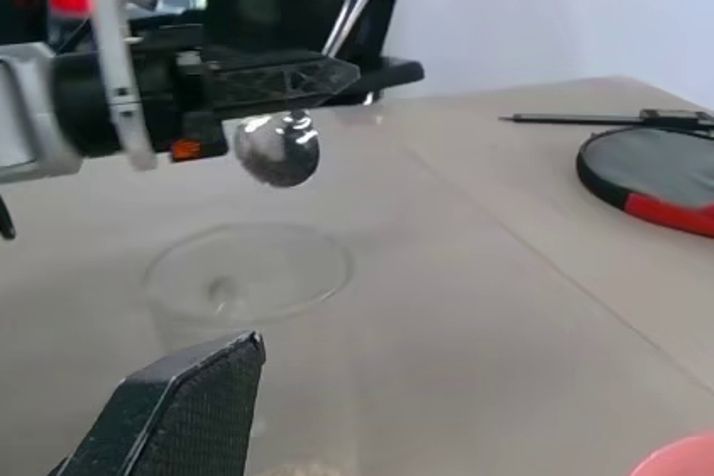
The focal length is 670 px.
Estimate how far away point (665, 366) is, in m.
0.362
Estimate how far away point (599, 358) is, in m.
0.369
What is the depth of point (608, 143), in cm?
61.0
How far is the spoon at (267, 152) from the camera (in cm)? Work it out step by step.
Real span ≈ 4.4 cm
Opposite edges: (237, 157), (319, 144)
Span in pixels = √((319 − 237)² + (157 − 144)²) = 83 px
Distance = focal length × real span / span in pixels = 670 × 4.4 / 83 = 35.5 cm
